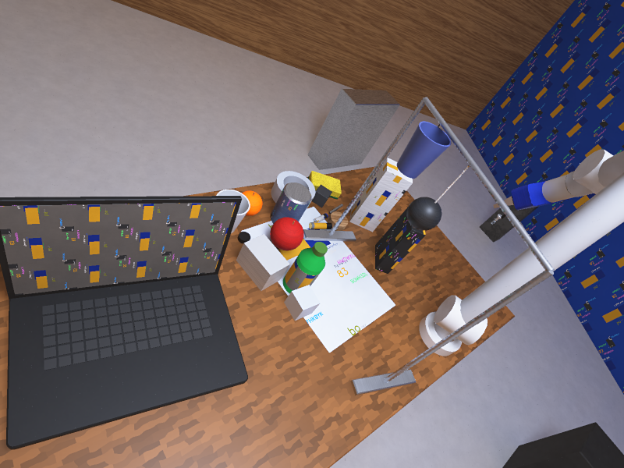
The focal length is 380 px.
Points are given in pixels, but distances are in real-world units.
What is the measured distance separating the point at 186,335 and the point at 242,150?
1941 mm

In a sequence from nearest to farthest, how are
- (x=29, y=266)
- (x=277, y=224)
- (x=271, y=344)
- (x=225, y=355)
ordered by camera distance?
(x=29, y=266) < (x=225, y=355) < (x=271, y=344) < (x=277, y=224)

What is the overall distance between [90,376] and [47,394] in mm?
57

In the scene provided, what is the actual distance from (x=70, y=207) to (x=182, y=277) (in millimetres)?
271

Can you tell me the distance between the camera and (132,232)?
63.2 centimetres

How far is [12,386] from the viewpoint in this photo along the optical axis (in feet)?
1.830

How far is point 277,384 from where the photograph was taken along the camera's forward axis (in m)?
0.731

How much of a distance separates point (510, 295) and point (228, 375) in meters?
0.491

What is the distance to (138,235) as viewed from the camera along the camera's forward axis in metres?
0.644

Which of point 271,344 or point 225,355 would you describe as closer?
point 225,355

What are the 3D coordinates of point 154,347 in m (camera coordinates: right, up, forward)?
(-0.275, -0.199, 0.671)

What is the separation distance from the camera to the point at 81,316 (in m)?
0.655

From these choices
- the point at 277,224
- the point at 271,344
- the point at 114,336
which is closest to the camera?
the point at 114,336

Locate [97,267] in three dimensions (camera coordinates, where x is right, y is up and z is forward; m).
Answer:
(-0.367, -0.057, 0.657)

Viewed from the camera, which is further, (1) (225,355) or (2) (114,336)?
(1) (225,355)

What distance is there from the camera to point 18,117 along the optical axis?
6.361 feet

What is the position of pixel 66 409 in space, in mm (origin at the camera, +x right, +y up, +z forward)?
(-363, -259, 567)

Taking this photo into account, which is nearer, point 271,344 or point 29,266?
point 29,266

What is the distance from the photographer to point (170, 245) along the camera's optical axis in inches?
27.24

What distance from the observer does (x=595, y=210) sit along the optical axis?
2.148ft

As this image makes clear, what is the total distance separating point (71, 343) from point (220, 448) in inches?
11.68

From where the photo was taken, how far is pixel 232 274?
0.846 meters

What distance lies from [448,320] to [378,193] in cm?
37.1
